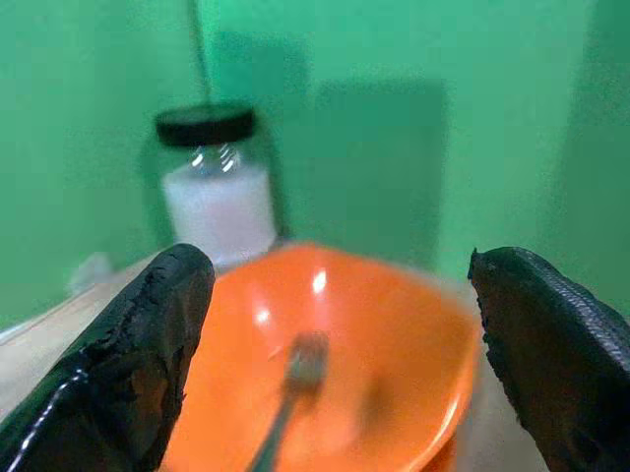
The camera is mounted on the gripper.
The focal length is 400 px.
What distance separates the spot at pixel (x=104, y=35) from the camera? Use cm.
36.8 cm, roughly.
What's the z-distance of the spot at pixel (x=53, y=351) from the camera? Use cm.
It's roughly 31.9 cm from the lens.
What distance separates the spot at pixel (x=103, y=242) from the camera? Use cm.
It's about 40.0 cm away.
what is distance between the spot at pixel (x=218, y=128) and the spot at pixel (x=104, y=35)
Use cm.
It's about 14.4 cm.
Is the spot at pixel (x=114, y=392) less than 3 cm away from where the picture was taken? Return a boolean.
False
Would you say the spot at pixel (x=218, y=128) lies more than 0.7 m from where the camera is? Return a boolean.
False
